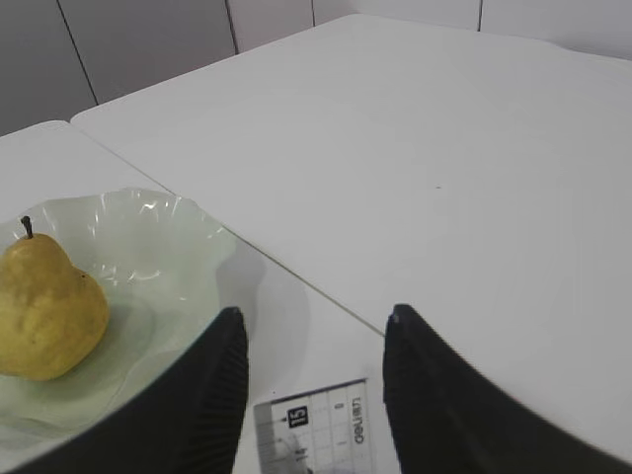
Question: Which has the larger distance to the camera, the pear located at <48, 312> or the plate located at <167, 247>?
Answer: The plate, it's more distant.

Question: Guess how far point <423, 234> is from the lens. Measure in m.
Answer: 0.402 m, roughly.

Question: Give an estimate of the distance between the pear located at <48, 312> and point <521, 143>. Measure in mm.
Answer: Estimated: 453 mm.

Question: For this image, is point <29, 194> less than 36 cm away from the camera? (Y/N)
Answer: N

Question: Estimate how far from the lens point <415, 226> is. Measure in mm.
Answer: Roughly 412 mm.

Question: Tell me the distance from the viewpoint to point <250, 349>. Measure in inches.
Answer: 12.7 in, roughly.

